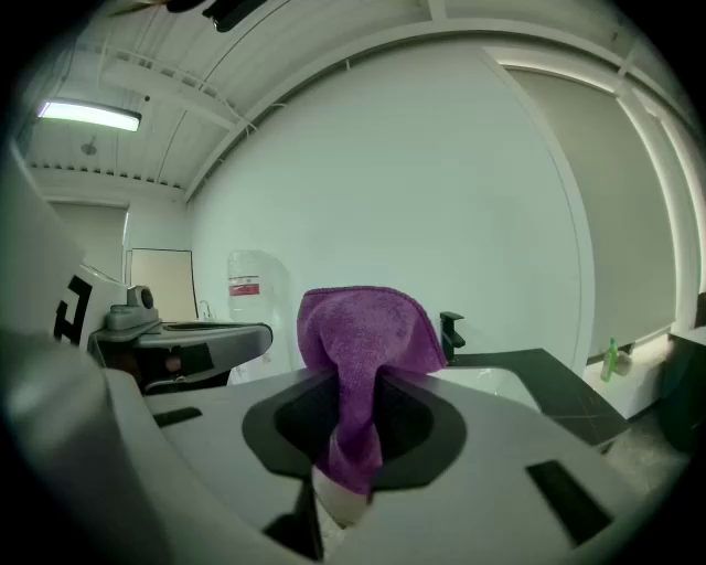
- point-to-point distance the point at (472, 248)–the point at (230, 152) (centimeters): 258
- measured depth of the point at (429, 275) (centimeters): 62
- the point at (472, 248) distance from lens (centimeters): 54
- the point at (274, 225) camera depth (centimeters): 100
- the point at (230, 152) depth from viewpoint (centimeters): 141
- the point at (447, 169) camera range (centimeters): 55
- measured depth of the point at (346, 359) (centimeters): 9
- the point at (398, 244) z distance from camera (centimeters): 67
